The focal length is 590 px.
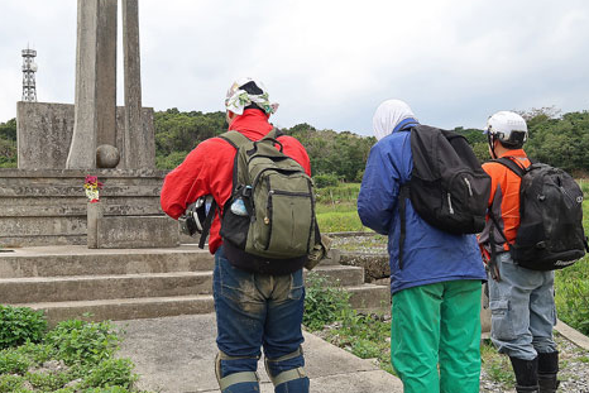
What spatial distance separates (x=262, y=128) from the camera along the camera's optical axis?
270cm

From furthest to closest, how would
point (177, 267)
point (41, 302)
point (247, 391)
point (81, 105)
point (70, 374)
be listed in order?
point (81, 105), point (177, 267), point (41, 302), point (70, 374), point (247, 391)

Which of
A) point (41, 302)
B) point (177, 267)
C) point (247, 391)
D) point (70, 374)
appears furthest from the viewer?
point (177, 267)

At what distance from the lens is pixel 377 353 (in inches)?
202

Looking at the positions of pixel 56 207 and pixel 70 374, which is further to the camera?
pixel 56 207

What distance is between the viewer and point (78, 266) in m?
6.19

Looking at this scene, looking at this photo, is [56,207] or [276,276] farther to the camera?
[56,207]

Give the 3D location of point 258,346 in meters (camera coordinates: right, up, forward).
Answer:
(-0.16, -0.65, 2.52)

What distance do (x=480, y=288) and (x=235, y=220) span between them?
4.21 feet

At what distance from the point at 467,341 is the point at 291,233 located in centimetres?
109

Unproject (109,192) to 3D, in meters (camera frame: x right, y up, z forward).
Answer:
(-2.49, 0.05, 7.74)

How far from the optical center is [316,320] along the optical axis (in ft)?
20.3

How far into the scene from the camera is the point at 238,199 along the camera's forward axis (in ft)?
7.99

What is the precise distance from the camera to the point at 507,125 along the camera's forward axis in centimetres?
364

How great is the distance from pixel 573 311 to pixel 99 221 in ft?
18.2

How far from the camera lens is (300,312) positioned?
2.59 m

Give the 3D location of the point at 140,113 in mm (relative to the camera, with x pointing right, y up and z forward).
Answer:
(-2598, 1406, 9788)

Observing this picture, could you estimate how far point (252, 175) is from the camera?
2409mm

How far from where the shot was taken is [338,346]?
5263mm

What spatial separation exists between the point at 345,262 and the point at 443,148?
526 centimetres

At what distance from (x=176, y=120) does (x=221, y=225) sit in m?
31.2

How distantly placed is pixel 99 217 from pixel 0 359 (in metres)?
3.30

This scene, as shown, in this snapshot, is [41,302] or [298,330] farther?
[41,302]
